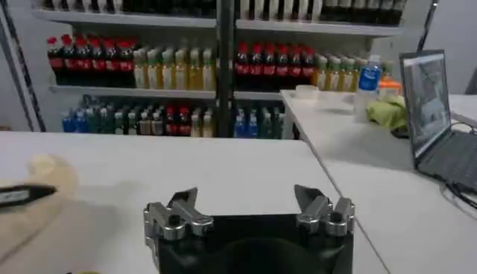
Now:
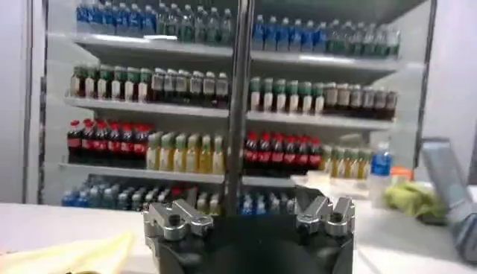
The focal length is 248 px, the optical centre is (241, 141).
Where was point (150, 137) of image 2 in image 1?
[135, 53]
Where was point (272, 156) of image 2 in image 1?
[264, 69]
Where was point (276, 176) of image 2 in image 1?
[268, 90]
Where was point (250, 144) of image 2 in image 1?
[240, 57]
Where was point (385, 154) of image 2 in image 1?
[375, 67]
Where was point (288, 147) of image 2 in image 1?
[280, 59]
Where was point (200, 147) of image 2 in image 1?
[188, 62]
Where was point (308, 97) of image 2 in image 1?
[305, 0]
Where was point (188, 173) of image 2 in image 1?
[179, 89]
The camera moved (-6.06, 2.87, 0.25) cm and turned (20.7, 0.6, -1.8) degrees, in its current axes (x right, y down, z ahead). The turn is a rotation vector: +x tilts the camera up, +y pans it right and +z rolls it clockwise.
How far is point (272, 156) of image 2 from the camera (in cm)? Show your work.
In image 1: (264, 69)
Lens distortion: small
Without the rotation = (264, 69) rotated by (-20.7, -0.6, 1.8) degrees = (261, 161)
Shift in x = 261 - 272 = -11 px
Pixels from centre = 261 - 241 = 20 px
Depth = (focal length * move right - pixels from centre * move ahead) / shift = (248 * (-6.06) - 20 * 0.25) / (-11) = (-1502.88 - 5) / (-11) = -1507.88 / (-11) = 137.1 cm
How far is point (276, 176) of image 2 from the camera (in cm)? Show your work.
In image 1: (268, 90)
Lens distortion: small
Without the rotation = (268, 90) rotated by (-20.7, -0.6, 1.8) degrees = (265, 181)
Shift in x = 265 - 276 = -11 px
Pixels from centre = 265 - 241 = 24 px
Depth = (focal length * move right - pixels from centre * move ahead) / shift = (248 * (-6.06) - 24 * 0.25) / (-11) = (-1502.88 - 6) / (-11) = -1508.88 / (-11) = 137.2 cm
